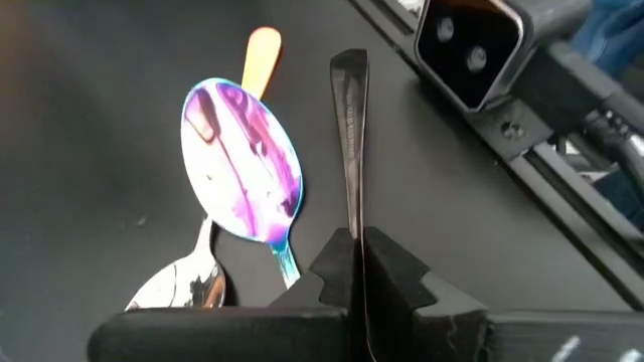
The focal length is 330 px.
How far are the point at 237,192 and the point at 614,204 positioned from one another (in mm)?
141

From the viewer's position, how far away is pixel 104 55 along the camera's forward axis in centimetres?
19.2

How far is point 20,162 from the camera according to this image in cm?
16.5

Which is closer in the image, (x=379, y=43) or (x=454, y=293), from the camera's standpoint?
(x=454, y=293)

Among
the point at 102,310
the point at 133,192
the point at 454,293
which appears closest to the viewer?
the point at 454,293

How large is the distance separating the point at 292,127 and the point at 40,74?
164 millimetres

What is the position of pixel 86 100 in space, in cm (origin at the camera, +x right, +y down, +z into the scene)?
(-13.2, -4.6, 17.8)

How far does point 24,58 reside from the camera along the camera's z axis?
0.657 ft

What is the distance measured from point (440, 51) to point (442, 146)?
1.53 inches

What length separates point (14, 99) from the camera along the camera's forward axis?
0.186 m

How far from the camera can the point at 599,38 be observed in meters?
0.325

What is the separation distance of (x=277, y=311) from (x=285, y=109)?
0.132m

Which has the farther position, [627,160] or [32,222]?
[32,222]

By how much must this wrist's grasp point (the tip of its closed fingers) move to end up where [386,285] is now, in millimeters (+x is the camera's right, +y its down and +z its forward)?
(4, 3, -37)

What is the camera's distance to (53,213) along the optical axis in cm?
15.0

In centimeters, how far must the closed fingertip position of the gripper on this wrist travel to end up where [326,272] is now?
3.9

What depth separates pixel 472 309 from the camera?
0.057 meters

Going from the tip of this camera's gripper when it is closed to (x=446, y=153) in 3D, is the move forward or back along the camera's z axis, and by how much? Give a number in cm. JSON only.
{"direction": "forward", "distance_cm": 2.7}

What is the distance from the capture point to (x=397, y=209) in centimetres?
12.9

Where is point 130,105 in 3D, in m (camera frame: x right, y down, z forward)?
(-0.104, -0.042, 0.172)

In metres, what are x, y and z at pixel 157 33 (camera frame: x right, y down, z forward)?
(-0.101, -0.090, 0.194)

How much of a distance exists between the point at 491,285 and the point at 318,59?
0.129 meters

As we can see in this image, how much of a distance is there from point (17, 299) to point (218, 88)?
122mm

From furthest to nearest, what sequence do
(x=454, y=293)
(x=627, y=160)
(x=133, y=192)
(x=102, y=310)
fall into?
1. (x=133, y=192)
2. (x=102, y=310)
3. (x=627, y=160)
4. (x=454, y=293)

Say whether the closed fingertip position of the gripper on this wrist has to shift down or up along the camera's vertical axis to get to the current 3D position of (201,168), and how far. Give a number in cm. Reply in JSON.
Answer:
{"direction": "up", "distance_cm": 2.5}

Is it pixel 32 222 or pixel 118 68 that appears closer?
pixel 32 222

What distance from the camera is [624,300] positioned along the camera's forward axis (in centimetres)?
10.9
